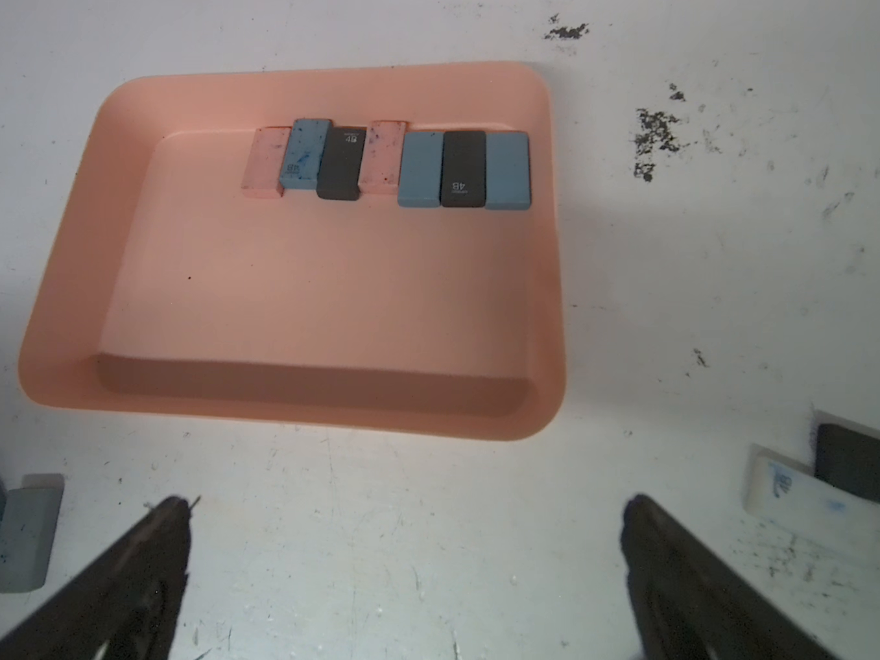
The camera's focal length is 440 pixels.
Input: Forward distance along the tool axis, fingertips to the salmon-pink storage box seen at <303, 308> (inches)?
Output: 6.1 in
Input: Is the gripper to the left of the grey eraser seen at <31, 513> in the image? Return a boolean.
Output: false
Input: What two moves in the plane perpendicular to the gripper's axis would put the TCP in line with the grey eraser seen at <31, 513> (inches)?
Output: left 7.8 in and down 4.7 in
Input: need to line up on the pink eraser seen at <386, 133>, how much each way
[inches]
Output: left 0.6 in and up 1.5 in
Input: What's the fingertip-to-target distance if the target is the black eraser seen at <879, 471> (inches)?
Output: 9.0 in
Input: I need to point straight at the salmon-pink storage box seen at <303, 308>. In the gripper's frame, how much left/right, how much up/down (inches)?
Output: left 2.4 in and down 1.7 in
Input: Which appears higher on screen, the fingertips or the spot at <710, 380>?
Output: the spot at <710, 380>
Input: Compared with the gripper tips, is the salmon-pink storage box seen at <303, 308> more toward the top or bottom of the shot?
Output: top
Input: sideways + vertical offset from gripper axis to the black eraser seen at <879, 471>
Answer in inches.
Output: right 8.1 in and down 2.8 in
